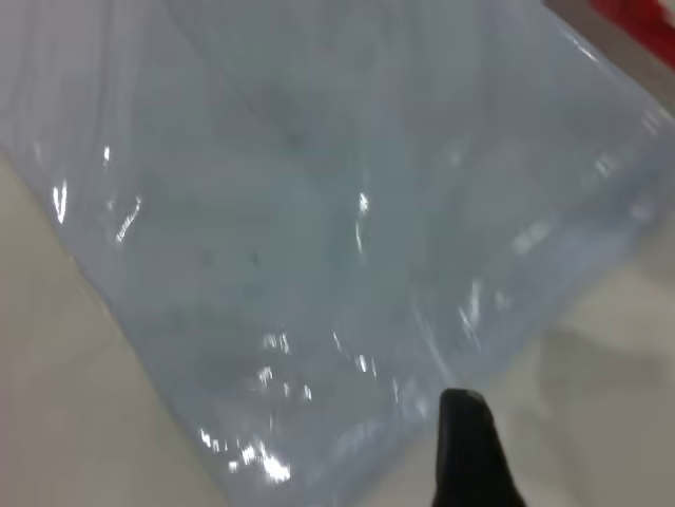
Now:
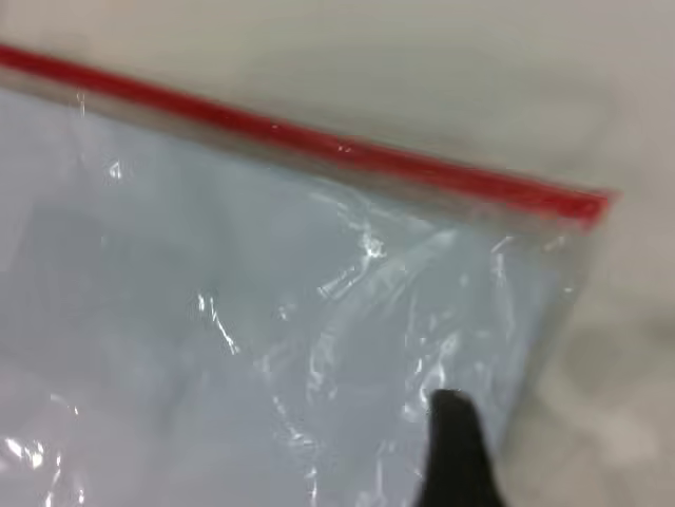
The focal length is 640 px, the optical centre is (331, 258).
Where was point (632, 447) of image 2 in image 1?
out of view
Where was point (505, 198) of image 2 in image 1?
out of view
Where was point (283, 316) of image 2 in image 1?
out of view
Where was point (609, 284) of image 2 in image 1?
out of view
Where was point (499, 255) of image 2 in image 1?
out of view
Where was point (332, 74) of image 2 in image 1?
out of view
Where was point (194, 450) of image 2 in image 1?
[375, 87]
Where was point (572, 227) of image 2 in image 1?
out of view
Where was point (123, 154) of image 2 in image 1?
out of view
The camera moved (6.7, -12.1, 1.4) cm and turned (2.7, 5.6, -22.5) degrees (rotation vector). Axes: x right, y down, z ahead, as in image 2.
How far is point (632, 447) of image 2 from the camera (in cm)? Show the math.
In image 1: out of view, so can't triangulate
Depth by eye ~ 20.4 cm
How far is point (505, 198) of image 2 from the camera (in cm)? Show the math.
In image 1: out of view, so can't triangulate
Depth by eye ~ 22.5 cm
